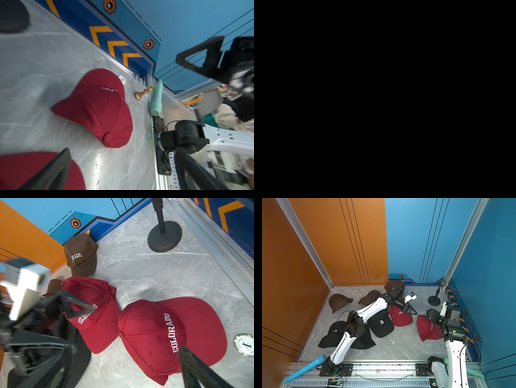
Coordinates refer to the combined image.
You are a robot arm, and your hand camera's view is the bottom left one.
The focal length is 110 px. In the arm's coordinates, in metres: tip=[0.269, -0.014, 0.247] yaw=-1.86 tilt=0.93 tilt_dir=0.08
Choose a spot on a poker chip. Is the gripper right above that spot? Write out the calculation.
Poker chip: pixel (247, 344)
Spot straight below the gripper: (156, 343)
Offset right in the picture ≈ 0.167 m
Offset up in the picture ≈ 0.000 m
Picture right, in the arm's axes = (cos(yaw), sin(yaw)) = (cos(-1.86), sin(-1.86)) = (-0.285, -0.958)
Picture up, in the arm's axes = (-sin(yaw), cos(yaw)) = (0.958, -0.285)
Move = offset right × picture right + offset up × picture up = 0.167 × (-0.285, -0.958) + 0.000 × (0.958, -0.285) = (-0.048, -0.160) m
New position = tip + move = (0.269, -0.014) + (-0.048, -0.160) = (0.221, -0.174) m
Distance to move = √((-0.048)² + (-0.160)²) = 0.167 m
Lined up (within 0.02 m)? 0.167 ≥ 0.02, so no
